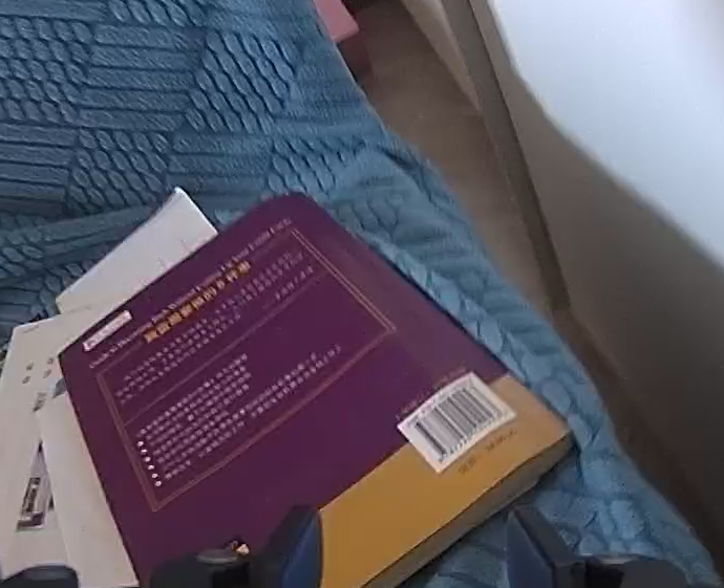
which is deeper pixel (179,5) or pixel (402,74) pixel (402,74)
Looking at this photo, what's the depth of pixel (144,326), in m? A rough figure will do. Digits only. 0.34
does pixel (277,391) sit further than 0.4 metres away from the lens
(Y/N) N
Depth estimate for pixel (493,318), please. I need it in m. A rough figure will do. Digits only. 0.26
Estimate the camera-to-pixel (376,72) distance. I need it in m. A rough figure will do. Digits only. 1.32
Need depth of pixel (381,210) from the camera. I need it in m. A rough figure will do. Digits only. 0.34
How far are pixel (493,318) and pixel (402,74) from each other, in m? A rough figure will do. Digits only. 1.09
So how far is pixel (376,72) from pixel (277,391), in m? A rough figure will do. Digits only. 1.12
